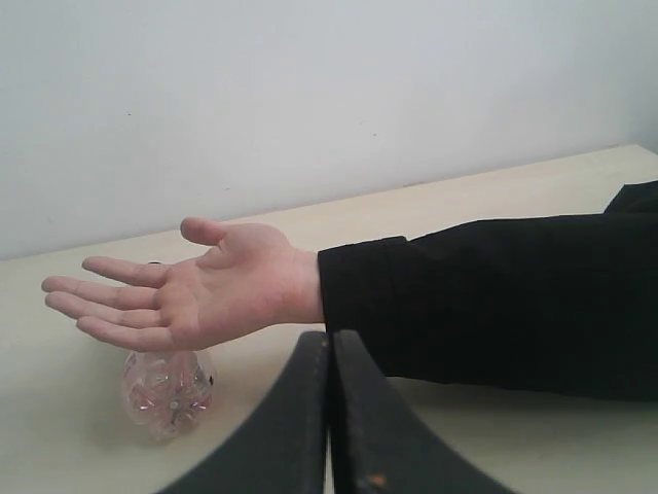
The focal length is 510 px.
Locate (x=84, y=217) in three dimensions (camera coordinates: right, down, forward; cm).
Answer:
(-32.8, -1.2, 68.9)

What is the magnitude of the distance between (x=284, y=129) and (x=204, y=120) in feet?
0.322

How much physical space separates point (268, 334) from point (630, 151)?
541 millimetres

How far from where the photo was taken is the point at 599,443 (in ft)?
1.047

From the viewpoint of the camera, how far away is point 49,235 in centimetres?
69.9

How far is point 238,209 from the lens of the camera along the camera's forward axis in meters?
0.702

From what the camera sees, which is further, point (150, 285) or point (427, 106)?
point (427, 106)

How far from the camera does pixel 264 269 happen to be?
30.8 cm

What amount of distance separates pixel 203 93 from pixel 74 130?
164 millimetres

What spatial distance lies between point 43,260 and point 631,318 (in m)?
0.674

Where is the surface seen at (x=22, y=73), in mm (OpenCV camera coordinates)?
(-343, -172, 574)

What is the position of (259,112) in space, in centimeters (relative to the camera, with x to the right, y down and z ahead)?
(-8.4, -14.0, 62.3)

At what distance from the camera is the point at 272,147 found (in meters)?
0.652

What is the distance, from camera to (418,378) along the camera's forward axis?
301 mm

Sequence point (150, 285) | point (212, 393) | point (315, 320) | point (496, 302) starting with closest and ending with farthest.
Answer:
point (496, 302)
point (315, 320)
point (150, 285)
point (212, 393)

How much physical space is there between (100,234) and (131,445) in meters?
0.400

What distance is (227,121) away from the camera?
0.626 m

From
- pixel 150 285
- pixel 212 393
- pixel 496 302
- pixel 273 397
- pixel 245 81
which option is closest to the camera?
pixel 273 397

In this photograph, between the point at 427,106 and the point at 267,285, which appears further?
the point at 427,106

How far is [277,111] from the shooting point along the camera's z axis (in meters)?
0.624

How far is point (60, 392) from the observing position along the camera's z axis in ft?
1.448

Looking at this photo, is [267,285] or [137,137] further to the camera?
[137,137]

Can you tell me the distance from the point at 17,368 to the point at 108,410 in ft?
0.436
